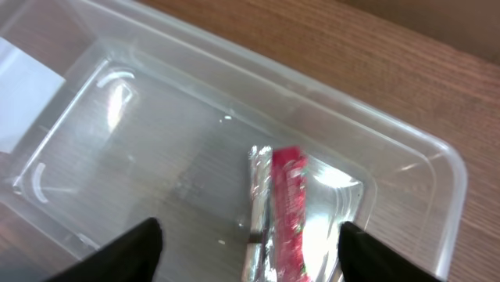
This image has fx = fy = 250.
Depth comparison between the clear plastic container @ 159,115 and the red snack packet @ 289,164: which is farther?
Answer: the clear plastic container
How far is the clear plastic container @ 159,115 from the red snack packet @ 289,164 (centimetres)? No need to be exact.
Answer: 14cm
